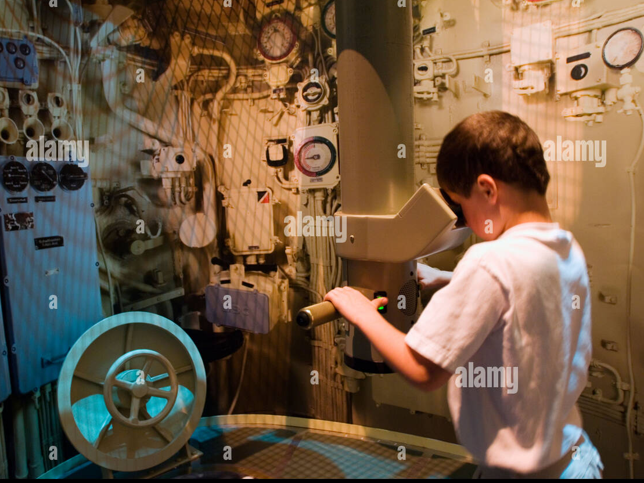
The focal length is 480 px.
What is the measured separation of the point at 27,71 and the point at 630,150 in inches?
111

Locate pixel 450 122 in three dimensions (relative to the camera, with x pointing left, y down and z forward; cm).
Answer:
(-70, -65, 263)

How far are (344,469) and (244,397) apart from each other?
3.60 feet

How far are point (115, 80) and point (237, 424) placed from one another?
6.91ft

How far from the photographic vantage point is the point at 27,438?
93.1 inches

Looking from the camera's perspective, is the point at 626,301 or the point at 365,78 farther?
the point at 626,301

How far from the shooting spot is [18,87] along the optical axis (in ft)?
7.46

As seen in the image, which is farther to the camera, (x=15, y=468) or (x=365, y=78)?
(x=15, y=468)

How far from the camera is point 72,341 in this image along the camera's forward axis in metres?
2.46

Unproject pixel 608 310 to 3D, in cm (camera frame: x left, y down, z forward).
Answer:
(-138, 33, 232)

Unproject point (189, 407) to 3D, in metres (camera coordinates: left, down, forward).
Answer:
(0.64, 0.80, 2.28)

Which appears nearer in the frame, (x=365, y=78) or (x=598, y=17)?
(x=365, y=78)

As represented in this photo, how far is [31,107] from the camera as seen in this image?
2323 mm

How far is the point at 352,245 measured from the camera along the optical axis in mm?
1537

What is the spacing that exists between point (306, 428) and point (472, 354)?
1.79m

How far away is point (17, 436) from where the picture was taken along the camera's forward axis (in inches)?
90.6

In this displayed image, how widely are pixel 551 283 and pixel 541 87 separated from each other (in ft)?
5.20

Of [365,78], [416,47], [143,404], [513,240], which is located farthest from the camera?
[416,47]

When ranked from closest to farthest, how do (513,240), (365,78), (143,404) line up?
(513,240)
(365,78)
(143,404)

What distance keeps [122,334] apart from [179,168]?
106cm

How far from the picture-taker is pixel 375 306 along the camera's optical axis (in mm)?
1415

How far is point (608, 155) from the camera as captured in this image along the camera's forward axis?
227cm

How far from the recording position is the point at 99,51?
2.63m
